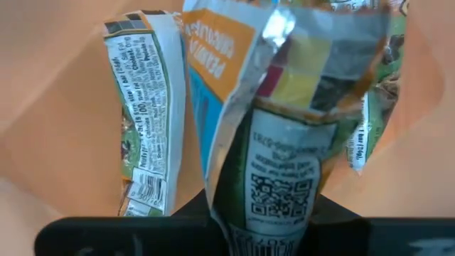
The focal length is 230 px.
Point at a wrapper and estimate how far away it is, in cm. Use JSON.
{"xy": [143, 38], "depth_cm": 9.5}
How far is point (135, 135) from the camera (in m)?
0.111
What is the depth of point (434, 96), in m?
0.150
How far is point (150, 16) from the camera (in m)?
0.096
